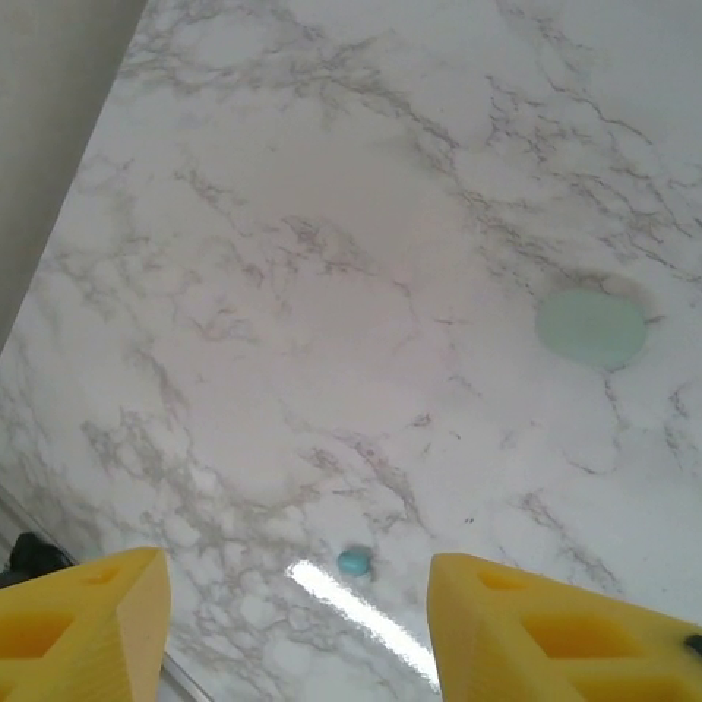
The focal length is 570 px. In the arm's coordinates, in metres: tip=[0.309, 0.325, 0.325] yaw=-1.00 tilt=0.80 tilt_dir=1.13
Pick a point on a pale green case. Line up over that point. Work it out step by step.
Pale green case: at (590, 328)
Where the gripper would land: (535, 489)
Gap right in the image ≈ 0.040 m
Gap up in the image ≈ 0.097 m
Image right, in the arm's axes = (cos(yaw), sin(yaw)) = (cos(-1.00), sin(-1.00)) = (0.540, -0.841)
Image up, in the arm's axes = (-sin(yaw), cos(yaw)) = (0.841, 0.540)
Move = gap right × image right + gap up × image up = 0.040 × (0.540, -0.841) + 0.097 × (0.841, 0.540) = (0.103, 0.019) m
Goal = tip + move = (0.309, 0.325) + (0.103, 0.019) = (0.412, 0.344) m
Distance to move = √(0.103² + 0.019²) = 0.105 m
Lined up to begin with (within 0.02 m)? 0.105 ≥ 0.02, so no
